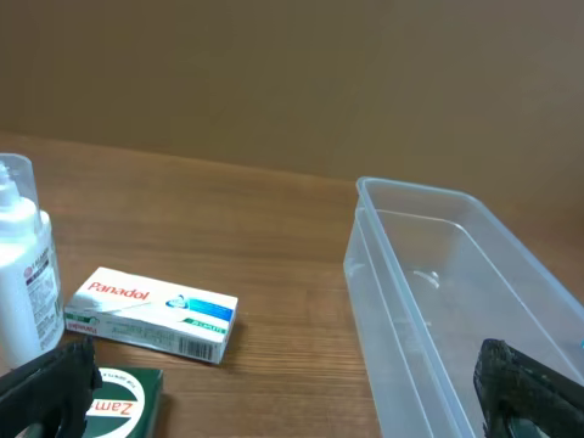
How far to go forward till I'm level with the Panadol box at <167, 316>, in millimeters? Approximately 156 mm
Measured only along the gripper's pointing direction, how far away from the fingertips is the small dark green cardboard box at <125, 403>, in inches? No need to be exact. Approximately 3 in
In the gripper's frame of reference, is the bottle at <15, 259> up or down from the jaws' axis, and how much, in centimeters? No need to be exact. 5 cm down
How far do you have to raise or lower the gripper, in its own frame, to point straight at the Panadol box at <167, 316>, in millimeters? 118 mm down
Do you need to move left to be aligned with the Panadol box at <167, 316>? Yes
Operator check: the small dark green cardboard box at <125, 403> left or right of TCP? Left
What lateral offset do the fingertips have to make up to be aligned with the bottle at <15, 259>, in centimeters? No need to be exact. 15 cm left
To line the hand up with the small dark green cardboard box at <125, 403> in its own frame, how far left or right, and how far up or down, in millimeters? 93 mm left, then 123 mm down
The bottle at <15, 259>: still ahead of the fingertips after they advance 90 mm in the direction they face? Yes
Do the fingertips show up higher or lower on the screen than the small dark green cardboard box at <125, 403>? Higher
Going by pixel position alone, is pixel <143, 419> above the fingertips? No
